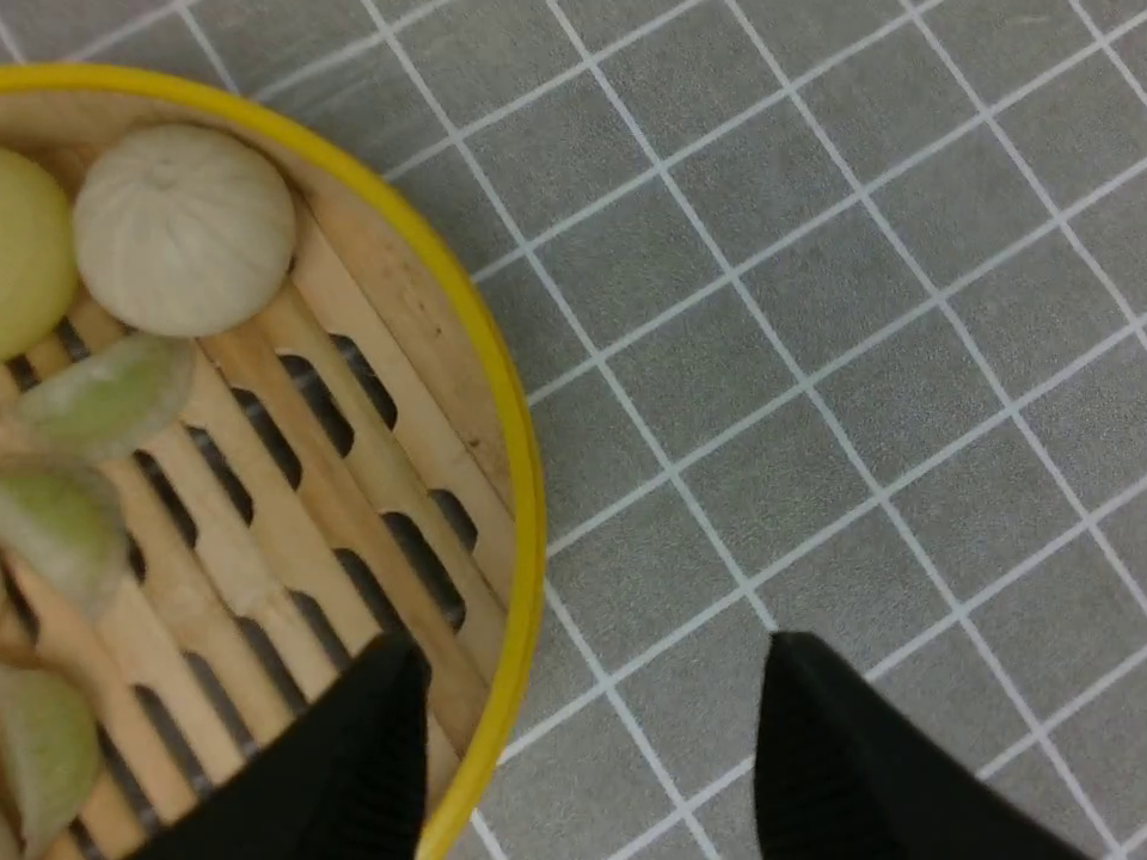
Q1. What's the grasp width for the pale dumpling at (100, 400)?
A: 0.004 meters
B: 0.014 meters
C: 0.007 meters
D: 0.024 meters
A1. D

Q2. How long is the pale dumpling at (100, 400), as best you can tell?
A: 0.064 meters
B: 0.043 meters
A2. B

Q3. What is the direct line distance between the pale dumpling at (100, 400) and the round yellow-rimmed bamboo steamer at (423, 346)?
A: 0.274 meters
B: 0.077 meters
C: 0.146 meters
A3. B

